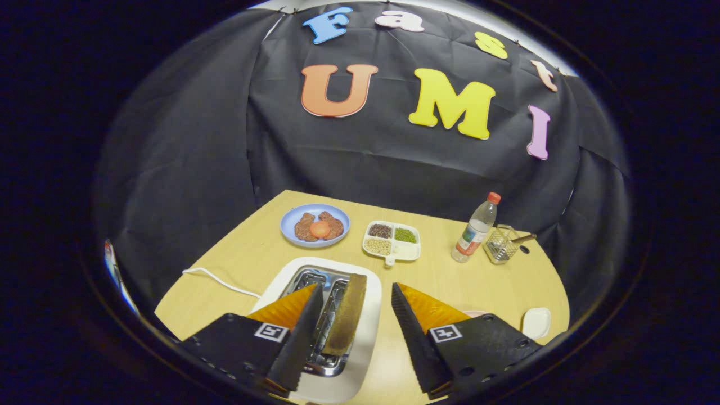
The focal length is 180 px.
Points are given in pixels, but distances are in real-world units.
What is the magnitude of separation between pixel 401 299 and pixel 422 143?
0.691 meters

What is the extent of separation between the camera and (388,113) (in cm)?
61.9

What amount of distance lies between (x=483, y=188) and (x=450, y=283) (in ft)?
1.845

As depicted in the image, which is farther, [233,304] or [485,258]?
[485,258]

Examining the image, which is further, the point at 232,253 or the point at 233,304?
the point at 232,253

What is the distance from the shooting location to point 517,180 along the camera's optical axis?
641mm

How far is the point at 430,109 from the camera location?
589mm

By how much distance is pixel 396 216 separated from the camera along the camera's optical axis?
666mm

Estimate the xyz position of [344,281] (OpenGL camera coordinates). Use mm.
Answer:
(-24, -99, -191)

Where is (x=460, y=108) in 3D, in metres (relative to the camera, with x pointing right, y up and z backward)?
(0.392, 0.460, -0.561)

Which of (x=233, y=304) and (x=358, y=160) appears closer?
(x=233, y=304)

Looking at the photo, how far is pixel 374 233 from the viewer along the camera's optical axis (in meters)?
0.515

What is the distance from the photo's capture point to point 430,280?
0.378 m

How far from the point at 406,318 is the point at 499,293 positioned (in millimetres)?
435

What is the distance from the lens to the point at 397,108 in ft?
1.987

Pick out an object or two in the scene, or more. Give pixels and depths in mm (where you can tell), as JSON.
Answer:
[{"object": "white toaster", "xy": [368, 315], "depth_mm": 147}, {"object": "small white dish", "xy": [535, 322]}, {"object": "white cord", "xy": [216, 279]}, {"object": "blue plate", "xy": [292, 230], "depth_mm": 480}, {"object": "water bottle", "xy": [476, 228]}]

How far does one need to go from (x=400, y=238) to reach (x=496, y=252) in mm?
318

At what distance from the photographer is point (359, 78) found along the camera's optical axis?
1.811ft
